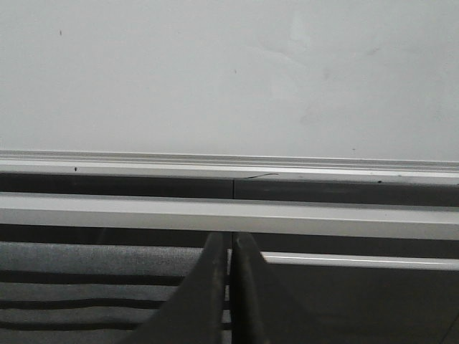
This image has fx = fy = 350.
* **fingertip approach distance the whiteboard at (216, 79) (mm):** 115
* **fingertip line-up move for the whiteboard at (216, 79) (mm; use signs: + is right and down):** -6, -42
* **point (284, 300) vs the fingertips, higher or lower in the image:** lower
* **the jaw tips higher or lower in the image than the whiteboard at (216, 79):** lower
